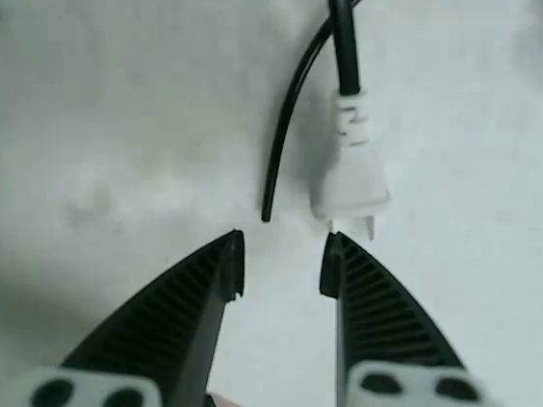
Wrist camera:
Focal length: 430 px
The distance between the lens and pixel <120, 349> is 9 centimetres.
Of the two, pixel <323, 365> and pixel <423, 196>, the farther is pixel <323, 365>.
As the crow flies, pixel <65, 321> to pixel <423, 196> is 14 centimetres.
The distance from the camera to pixel <368, 77> comes out to 12 centimetres.
